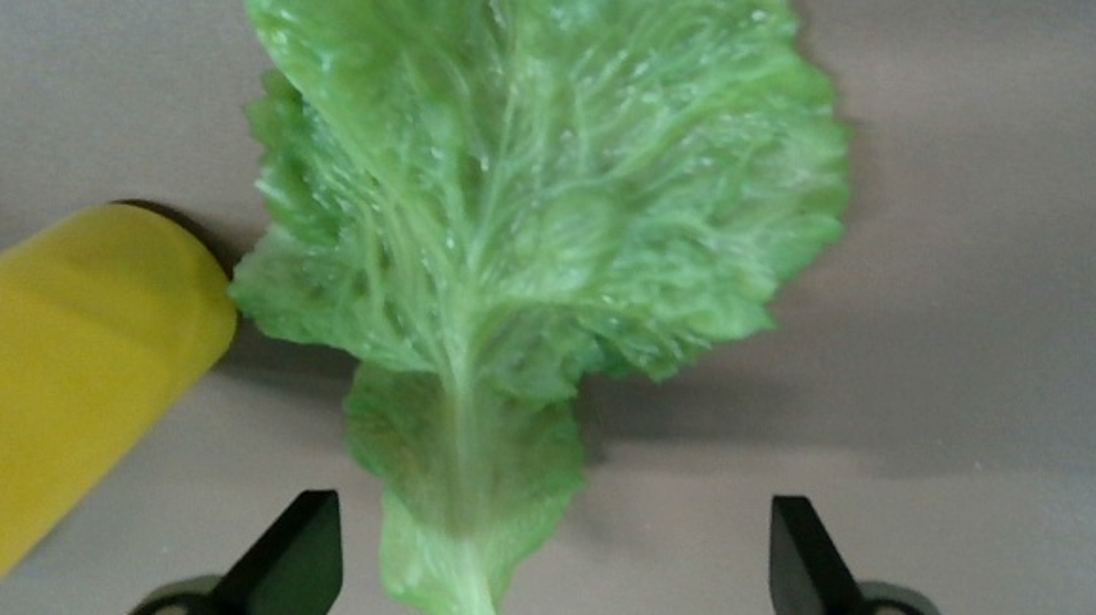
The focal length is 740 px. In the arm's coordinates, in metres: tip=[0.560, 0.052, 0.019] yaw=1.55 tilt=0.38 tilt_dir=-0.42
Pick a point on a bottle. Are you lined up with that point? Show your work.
Bottle: at (116, 307)
Going straight down, the gripper lands at: (572, 473)
Error right in the picture ≈ -0.089 m
Error up in the picture ≈ 0.051 m
Picture right, in the arm's axes = (cos(yaw), sin(yaw)) = (cos(1.55), sin(1.55)) = (0.021, 1.000)
Picture up, in the arm's axes = (-sin(yaw), cos(yaw)) = (-1.000, 0.021)
Move = error right × picture right + error up × picture up = -0.089 × (0.021, 1.000) + 0.051 × (-1.000, 0.021) = (-0.053, -0.088) m
Goal = tip + move = (0.560, 0.052) + (-0.053, -0.088) = (0.507, -0.036) m
Length of the move = √((-0.053)² + (-0.088)²) = 0.103 m
Lined up (within 0.02 m)? 0.103 ≥ 0.02, so no
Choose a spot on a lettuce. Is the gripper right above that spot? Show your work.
Lettuce: at (549, 133)
Going straight down, the gripper lands at: (572, 473)
Error right in the picture ≈ -0.001 m
Error up in the picture ≈ 0.086 m
Picture right, in the arm's axes = (cos(yaw), sin(yaw)) = (cos(1.55), sin(1.55)) = (0.021, 1.000)
Picture up, in the arm's axes = (-sin(yaw), cos(yaw)) = (-1.000, 0.021)
Move = error right × picture right + error up × picture up = -0.001 × (0.021, 1.000) + 0.086 × (-1.000, 0.021) = (-0.086, 0.001) m
Goal = tip + move = (0.560, 0.052) + (-0.086, 0.001) = (0.474, 0.053) m
Length of the move = √((-0.086)² + 0.001²) = 0.086 m
Lined up (within 0.02 m)? 0.086 ≥ 0.02, so no
